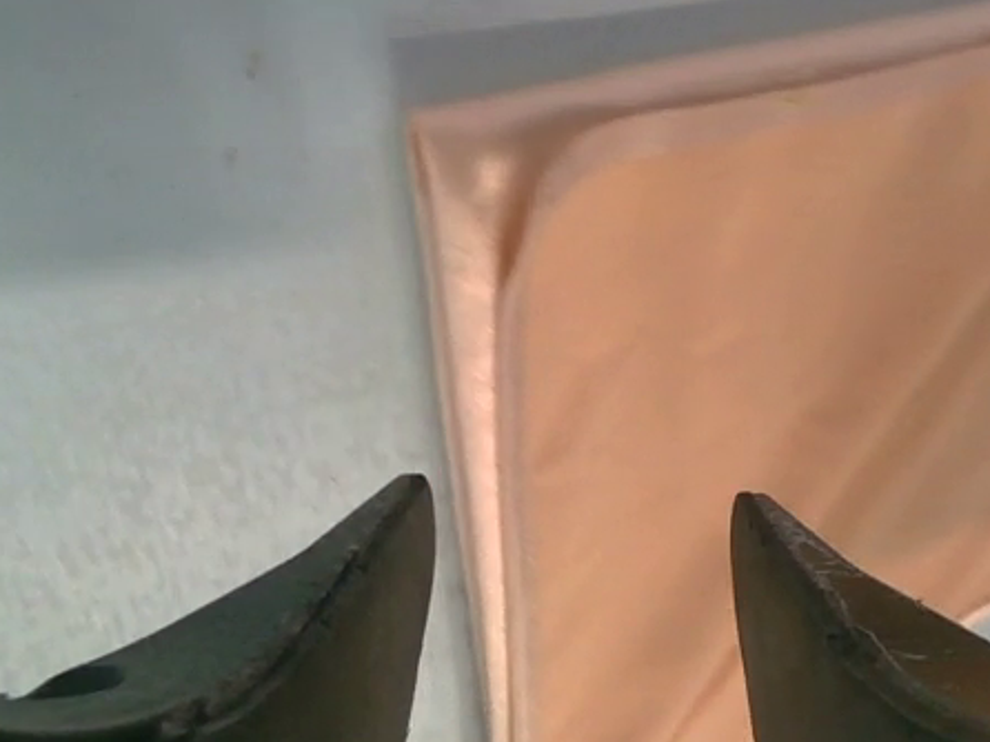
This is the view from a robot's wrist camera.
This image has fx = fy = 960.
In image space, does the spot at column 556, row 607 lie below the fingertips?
yes
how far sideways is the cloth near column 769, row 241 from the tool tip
4.4 centimetres right
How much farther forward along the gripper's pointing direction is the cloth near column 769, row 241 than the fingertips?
8.8 centimetres
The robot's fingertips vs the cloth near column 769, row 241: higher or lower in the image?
lower
